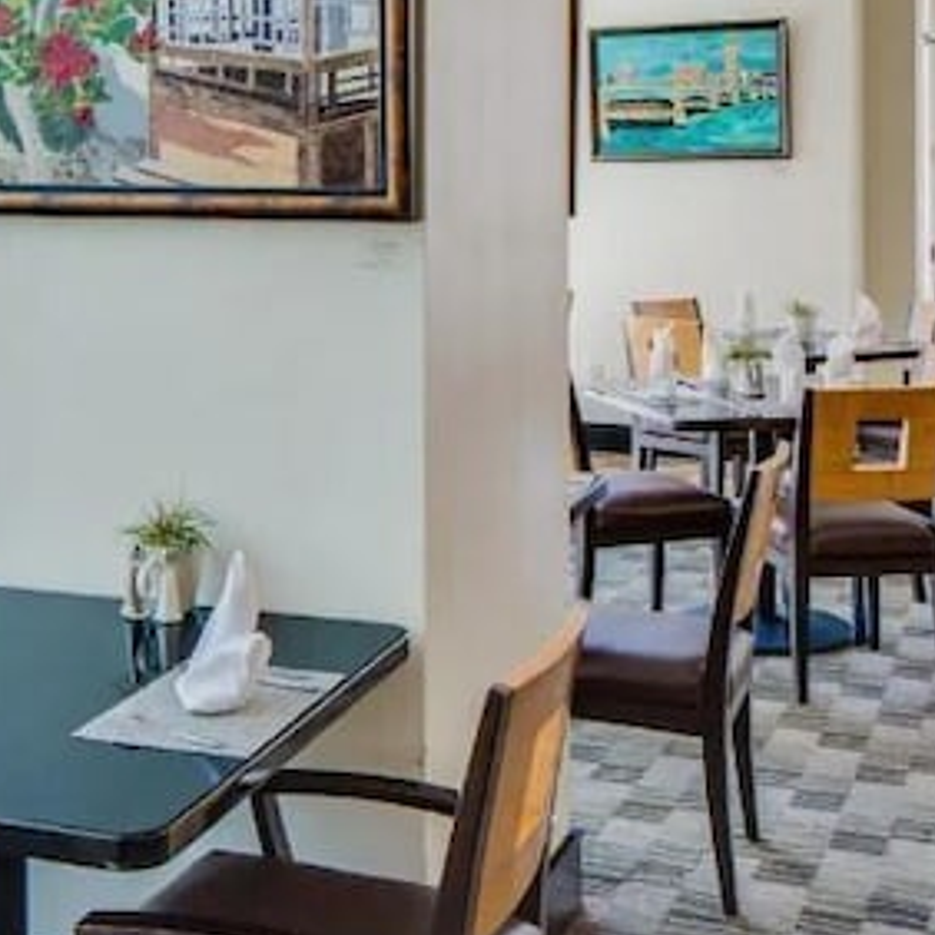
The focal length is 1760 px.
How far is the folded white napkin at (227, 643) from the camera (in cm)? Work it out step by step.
Edges: (248, 560), (182, 707)
Actual size ≈ 21.4 cm
Size in the image = √((248 − 182)² + (707 − 560)²) = 161 px
Depth = focal length × actual size ÷ size in the image = 1760 × 21.4 ÷ 161 = 233.9 cm
